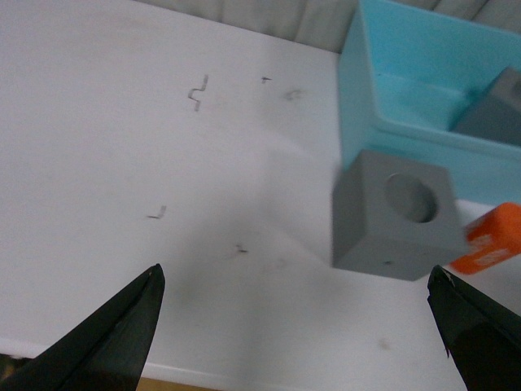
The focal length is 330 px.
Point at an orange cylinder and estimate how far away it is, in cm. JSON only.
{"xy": [494, 234], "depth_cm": 28.9}
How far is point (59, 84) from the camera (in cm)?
38.2
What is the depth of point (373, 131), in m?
0.32
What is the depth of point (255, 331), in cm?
27.8
